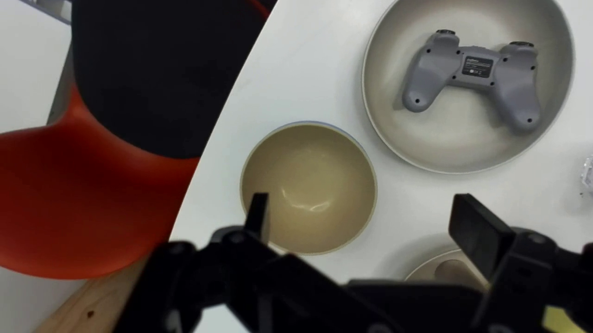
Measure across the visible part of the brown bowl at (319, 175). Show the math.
Real span: about 14.7 cm
Edges: (266, 136), (353, 239)
Apparent span = sqrt((353 - 266)^2 + (239 - 136)^2) = 135 px
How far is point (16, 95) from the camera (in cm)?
87.4
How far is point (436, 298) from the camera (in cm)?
9.0
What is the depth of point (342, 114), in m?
0.439
